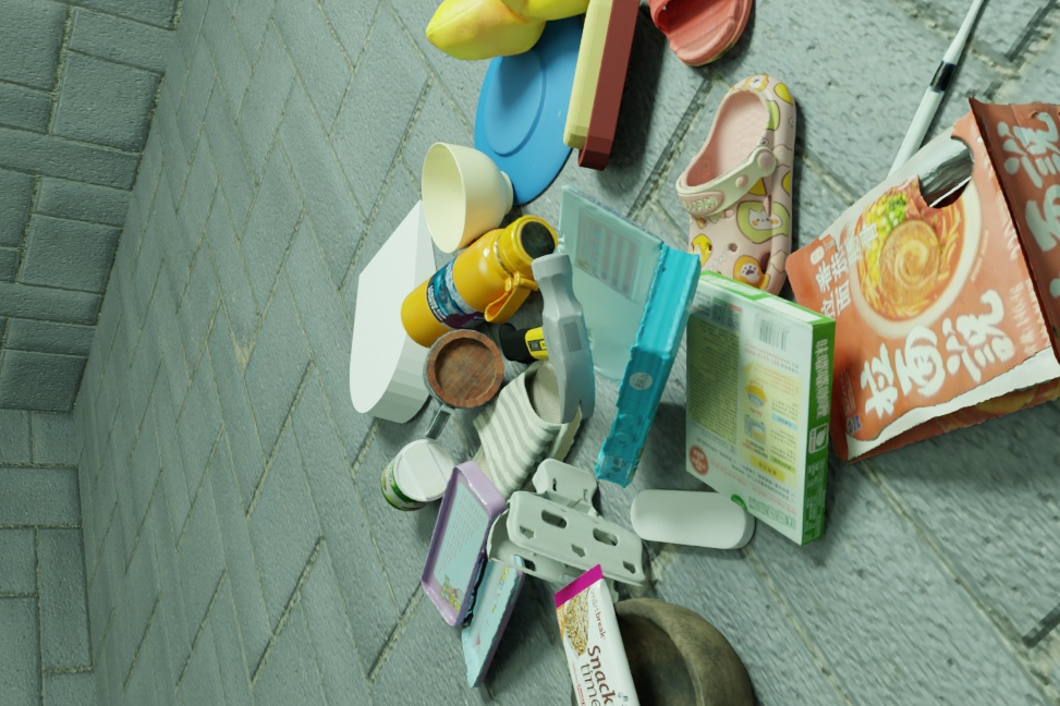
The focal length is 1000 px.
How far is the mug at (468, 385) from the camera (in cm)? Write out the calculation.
Edges: (438, 338), (438, 437)
True size parallel to the image plane ≈ 10.5 cm
Size in the image = 437 - 338 = 99 px
Distance from the camera = focal length · true size / size in the image = 1000 · 10.5 / 99 = 106.1 cm
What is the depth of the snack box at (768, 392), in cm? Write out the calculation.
Edges: (703, 273), (812, 541)
True size parallel to the image plane ≈ 21.0 cm
Size in the image = √((812 - 703)² + (541 - 273)²) = 289 px
Distance from the camera = focal length · true size / size in the image = 1000 · 21.0 / 289 = 72.7 cm
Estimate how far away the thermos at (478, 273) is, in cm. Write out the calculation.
Edges: (410, 339), (553, 228)
True size parallel to the image plane ≈ 19.5 cm
Size in the image = √((553 - 410)² + (339 - 228)²) = 181 px
Distance from the camera = focal length · true size / size in the image = 1000 · 19.5 / 181 = 107.7 cm
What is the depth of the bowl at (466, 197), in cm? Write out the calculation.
Edges: (451, 143), (451, 253)
True size parallel to the image plane ≈ 11.9 cm
Size in the image = 253 - 143 = 110 px
Distance from the camera = focal length · true size / size in the image = 1000 · 11.9 / 110 = 108.2 cm
